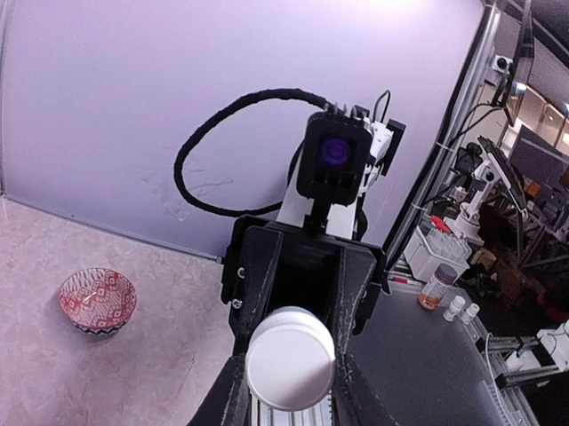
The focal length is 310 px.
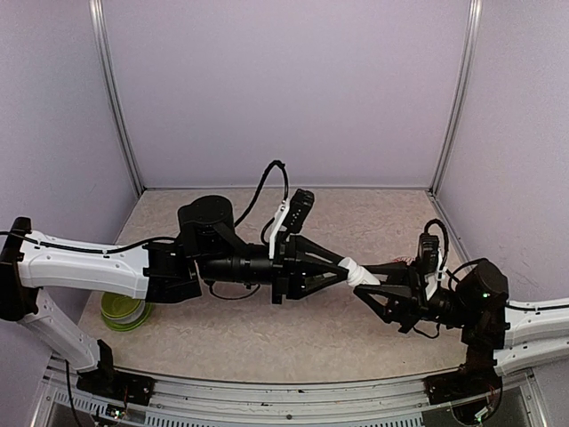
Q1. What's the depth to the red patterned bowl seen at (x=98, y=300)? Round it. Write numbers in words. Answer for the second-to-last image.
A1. Forty-one centimetres

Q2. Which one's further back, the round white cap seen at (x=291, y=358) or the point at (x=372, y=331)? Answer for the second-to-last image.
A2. The point at (x=372, y=331)

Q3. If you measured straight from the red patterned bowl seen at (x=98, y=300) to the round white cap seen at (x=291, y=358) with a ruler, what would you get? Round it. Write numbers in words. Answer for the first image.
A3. Forty-five centimetres

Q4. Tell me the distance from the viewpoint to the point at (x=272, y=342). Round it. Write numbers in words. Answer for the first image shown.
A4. Nine centimetres

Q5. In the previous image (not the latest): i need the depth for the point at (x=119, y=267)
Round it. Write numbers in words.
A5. Fifty-one centimetres

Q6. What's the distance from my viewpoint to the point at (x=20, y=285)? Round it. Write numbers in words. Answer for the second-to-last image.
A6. Thirty-eight centimetres

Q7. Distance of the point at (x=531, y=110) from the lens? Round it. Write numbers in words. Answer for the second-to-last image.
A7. Three hundred twenty-four centimetres

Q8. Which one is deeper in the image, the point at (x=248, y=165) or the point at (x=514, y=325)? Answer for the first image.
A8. The point at (x=514, y=325)

